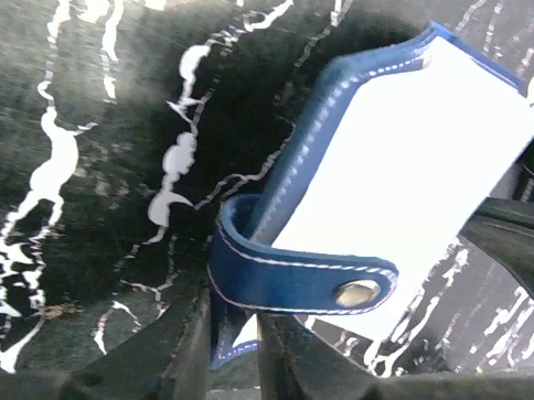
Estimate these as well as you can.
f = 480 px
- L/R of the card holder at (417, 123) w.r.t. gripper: right
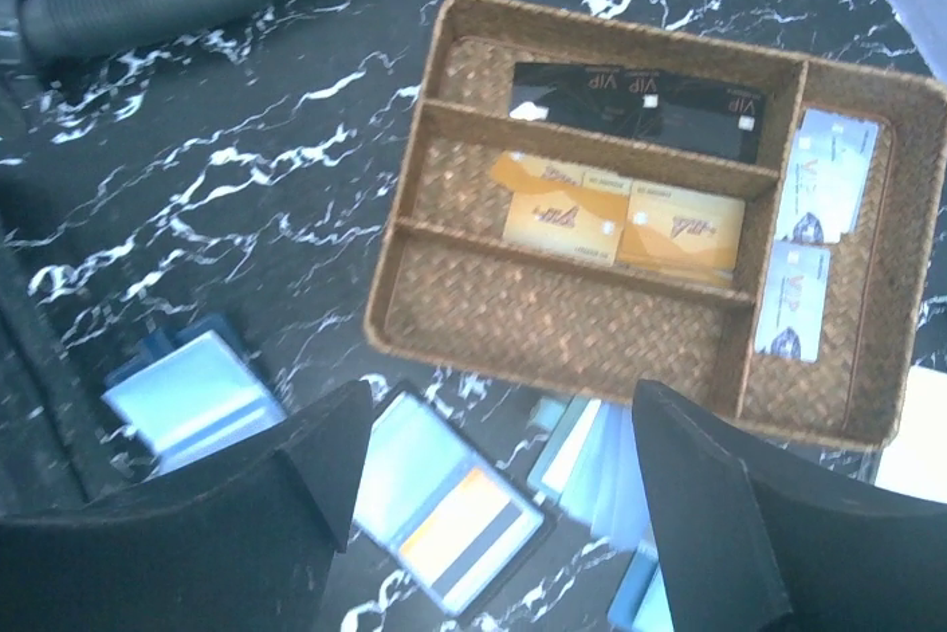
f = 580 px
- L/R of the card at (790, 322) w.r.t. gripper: right
